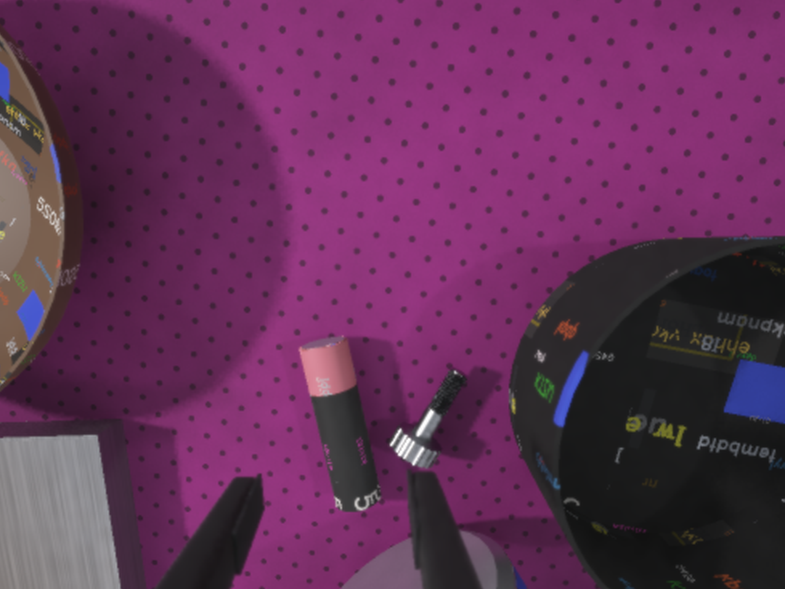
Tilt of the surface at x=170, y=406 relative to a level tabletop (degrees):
0
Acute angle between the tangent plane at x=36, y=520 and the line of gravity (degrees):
90
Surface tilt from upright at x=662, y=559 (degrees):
1
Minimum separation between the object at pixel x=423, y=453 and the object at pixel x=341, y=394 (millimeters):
8
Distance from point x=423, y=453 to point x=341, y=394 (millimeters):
37
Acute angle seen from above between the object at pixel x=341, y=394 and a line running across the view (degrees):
79
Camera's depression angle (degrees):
84
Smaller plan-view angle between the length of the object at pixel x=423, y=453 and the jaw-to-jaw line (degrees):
60
